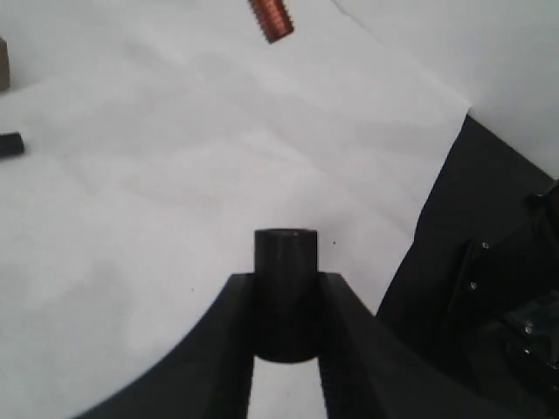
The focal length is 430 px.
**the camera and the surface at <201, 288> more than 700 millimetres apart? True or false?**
false

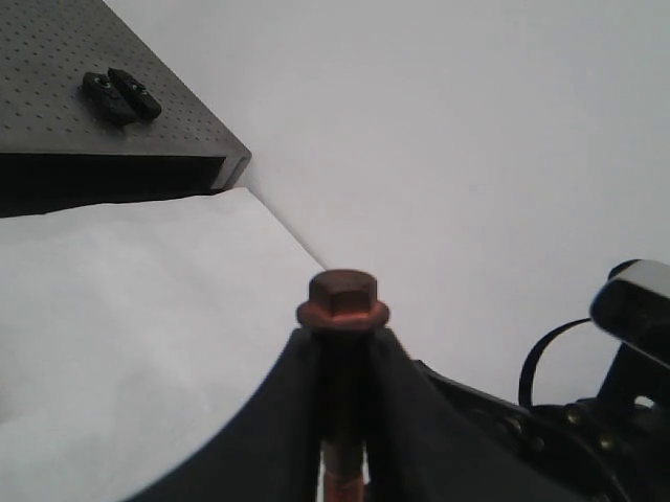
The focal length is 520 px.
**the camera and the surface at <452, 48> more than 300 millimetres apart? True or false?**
true

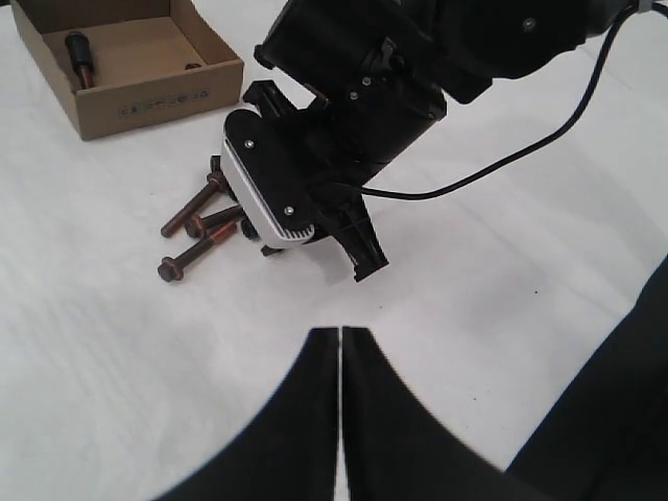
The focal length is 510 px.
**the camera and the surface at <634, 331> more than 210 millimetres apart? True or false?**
true

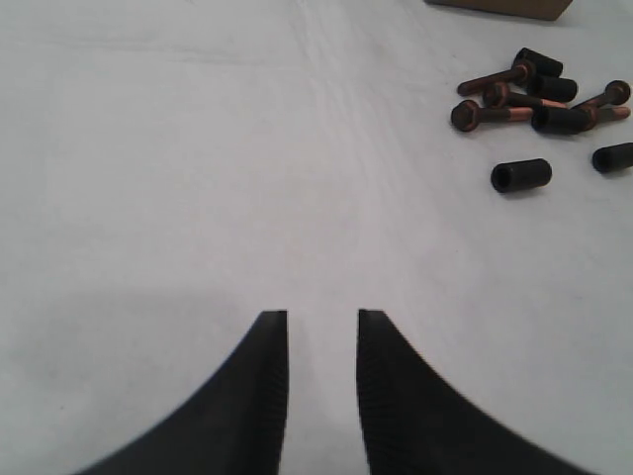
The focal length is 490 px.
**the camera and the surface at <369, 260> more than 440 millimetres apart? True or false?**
false

